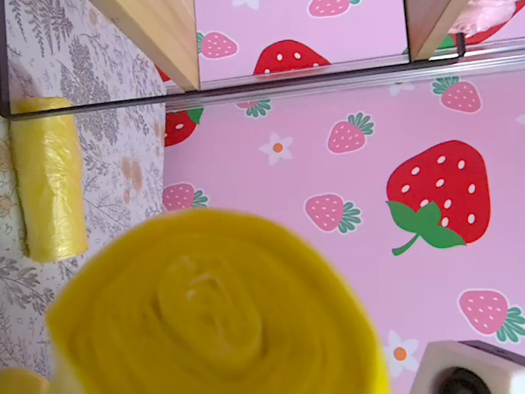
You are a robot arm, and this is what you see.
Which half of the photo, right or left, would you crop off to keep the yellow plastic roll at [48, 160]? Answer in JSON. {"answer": "right"}
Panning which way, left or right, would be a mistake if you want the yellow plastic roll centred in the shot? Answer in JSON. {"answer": "right"}
